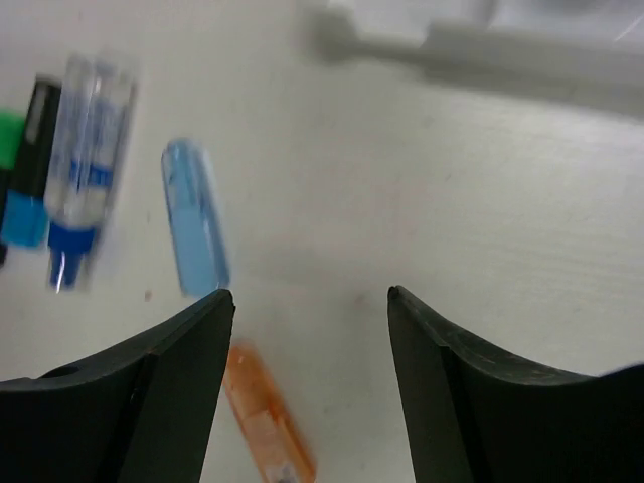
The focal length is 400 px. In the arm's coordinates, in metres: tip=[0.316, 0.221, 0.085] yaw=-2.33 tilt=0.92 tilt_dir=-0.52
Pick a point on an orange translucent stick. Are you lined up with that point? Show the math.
Orange translucent stick: at (280, 452)
Spot straight below the gripper: (347, 282)
Gap right in the picture ≈ -0.037 m
Gap up in the picture ≈ -0.089 m
Picture right, in the arm's axes = (cos(yaw), sin(yaw)) = (cos(-2.33), sin(-2.33)) = (-0.688, -0.725)
Picture up, in the arm's axes = (-sin(yaw), cos(yaw)) = (0.725, -0.688)
Move = gap right * picture right + gap up * picture up = -0.037 * (-0.688, -0.725) + (-0.089) * (0.725, -0.688) = (-0.039, 0.088) m
New position = tip + move = (0.316, 0.221) + (-0.039, 0.088) = (0.277, 0.309) m
Distance to move = sqrt((-0.039)^2 + 0.088^2) = 0.096 m
Lined up (within 0.02 m)? 0.096 >= 0.02, so no
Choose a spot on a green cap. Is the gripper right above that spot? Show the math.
Green cap: at (12, 123)
Spot straight below the gripper: (347, 282)
Gap right in the picture ≈ -0.204 m
Gap up in the picture ≈ 0.097 m
Picture right, in the arm's axes = (cos(yaw), sin(yaw)) = (cos(-2.33), sin(-2.33)) = (-0.688, -0.725)
Picture up, in the arm's axes = (-sin(yaw), cos(yaw)) = (0.725, -0.688)
Move = gap right * picture right + gap up * picture up = -0.204 * (-0.688, -0.725) + 0.097 * (0.725, -0.688) = (0.211, 0.081) m
New position = tip + move = (0.316, 0.221) + (0.211, 0.081) = (0.527, 0.302) m
Distance to move = sqrt(0.211^2 + 0.081^2) = 0.226 m
Lined up (within 0.02 m)? 0.226 >= 0.02, so no
